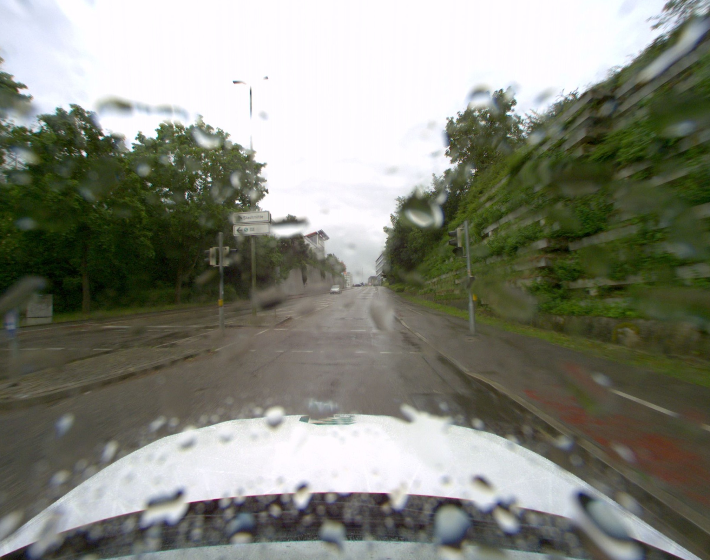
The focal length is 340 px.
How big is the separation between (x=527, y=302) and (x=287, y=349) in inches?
325

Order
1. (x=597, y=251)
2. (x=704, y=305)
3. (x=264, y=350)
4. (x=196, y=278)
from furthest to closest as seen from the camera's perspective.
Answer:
(x=196, y=278)
(x=597, y=251)
(x=264, y=350)
(x=704, y=305)

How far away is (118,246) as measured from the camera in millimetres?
18956

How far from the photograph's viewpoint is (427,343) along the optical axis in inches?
359

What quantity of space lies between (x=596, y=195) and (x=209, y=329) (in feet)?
43.7

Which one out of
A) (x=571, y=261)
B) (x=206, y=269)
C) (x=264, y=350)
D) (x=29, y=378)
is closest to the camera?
(x=29, y=378)

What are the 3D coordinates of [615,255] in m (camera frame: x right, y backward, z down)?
(6.25, -9.00, -0.58)

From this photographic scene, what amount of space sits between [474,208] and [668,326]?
15.8 meters

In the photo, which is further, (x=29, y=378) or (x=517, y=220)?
(x=517, y=220)

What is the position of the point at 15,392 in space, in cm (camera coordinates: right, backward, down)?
(-453, -407, 148)

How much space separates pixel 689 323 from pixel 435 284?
20060 mm

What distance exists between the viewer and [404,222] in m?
43.2

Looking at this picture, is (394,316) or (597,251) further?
(394,316)

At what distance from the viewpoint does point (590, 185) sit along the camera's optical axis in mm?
11377

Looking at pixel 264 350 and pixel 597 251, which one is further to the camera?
pixel 597 251

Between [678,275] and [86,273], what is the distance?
76.9 ft

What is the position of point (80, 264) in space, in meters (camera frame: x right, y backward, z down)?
(-15.17, -17.28, -0.85)

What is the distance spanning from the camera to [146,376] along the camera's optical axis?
5457 mm

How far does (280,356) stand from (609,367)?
591 centimetres

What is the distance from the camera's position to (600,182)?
10546 mm

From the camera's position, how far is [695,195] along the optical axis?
24.5ft

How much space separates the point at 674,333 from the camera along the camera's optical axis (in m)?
6.59

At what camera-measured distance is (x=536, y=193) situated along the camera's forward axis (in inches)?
521
